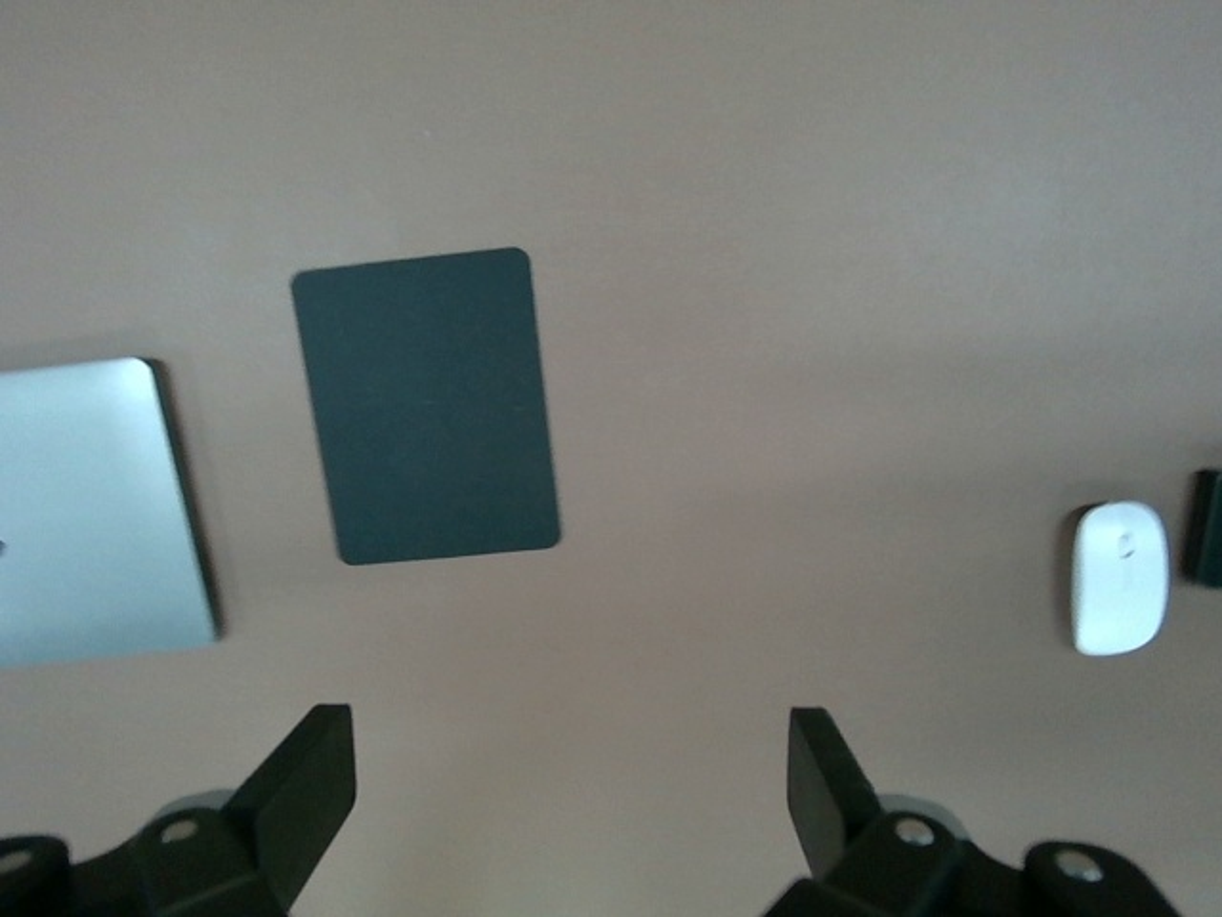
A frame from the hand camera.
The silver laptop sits 53.0 cm from the camera.
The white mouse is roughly 6.4 cm across.
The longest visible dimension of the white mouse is 10.9 cm.
